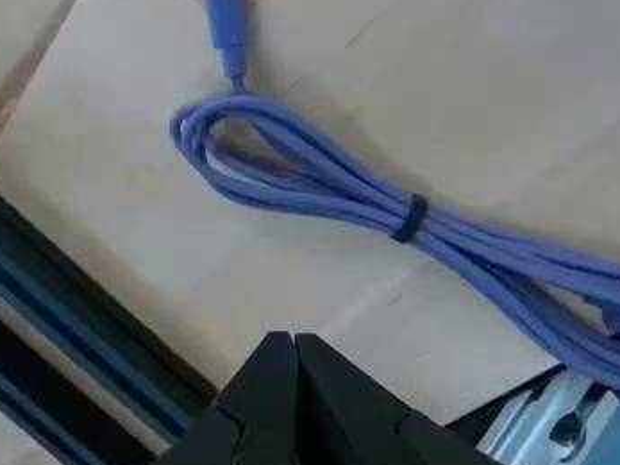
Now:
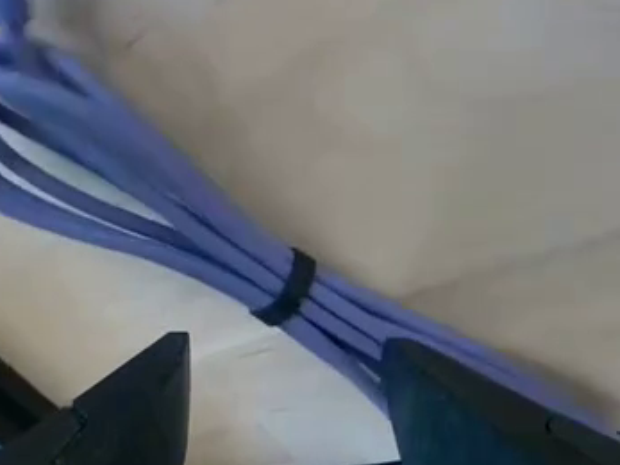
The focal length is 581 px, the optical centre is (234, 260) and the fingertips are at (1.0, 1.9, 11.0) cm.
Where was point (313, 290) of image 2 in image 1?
[431, 214]
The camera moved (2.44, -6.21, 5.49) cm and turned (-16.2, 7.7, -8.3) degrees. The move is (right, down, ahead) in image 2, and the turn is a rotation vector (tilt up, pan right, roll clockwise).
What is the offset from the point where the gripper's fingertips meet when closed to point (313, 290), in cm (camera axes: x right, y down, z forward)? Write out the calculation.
Same point in image 1: (431, 214)
Lens distortion: small
Corrected for the turn = (431, 214) rotated by (16.2, -7.7, 8.3) degrees = (372, 70)
Parallax in y = 70 - 290 = -220 px
Pixels from centre = 70 - 260 = -190 px
Depth = (focal length * move down - pixels from centre * move ahead) / parallax = (581 * (-6.21) - (-190) * 5.49) / (-220) = (-3608.01 - (-1043.1)) / (-220) = -2564.91 / (-220) = 11.7 cm
Right of the camera = (x - centre x) * depth / focal length = (313 - 234) * 11.7 / 581 = 1.6 cm
Down from the camera = (y - centre y) * depth / focal length = (290 - 260) * 11.7 / 581 = 0.6 cm
Offset = (right, down, depth) - fingertips = (1.6, 0.6, 11.7) - (1.0, 1.9, 11.0) = (0.6, -1.3, 0.7) cm
Would closing now pinch that exact spot? maybe
